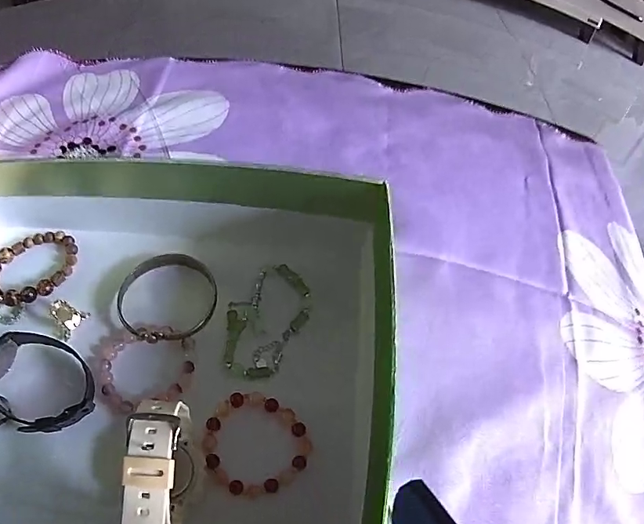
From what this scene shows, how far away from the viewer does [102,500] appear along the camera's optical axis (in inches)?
8.44

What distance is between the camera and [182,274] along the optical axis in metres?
0.295

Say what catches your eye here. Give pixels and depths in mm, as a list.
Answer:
- cream watch [154,468]: 178 mm
- green tray [384,390]: 211 mm

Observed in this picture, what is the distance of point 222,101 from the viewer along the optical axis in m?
0.393

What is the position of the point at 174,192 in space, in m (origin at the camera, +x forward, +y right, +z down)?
(0.273, -0.085, -0.042)

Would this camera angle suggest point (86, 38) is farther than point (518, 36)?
No

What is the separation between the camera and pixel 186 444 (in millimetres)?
234

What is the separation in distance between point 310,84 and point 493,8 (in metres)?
1.589

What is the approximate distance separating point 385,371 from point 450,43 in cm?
142.3

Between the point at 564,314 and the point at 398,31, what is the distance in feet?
4.136

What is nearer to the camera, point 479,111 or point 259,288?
point 259,288

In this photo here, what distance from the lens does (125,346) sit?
0.264 m

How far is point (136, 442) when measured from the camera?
0.184 m

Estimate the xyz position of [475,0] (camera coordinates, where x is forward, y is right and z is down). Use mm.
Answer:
(1590, 639, -1000)

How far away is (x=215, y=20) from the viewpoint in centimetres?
127.3

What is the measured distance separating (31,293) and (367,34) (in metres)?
1.300

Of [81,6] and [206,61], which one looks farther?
[81,6]

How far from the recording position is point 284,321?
0.287m
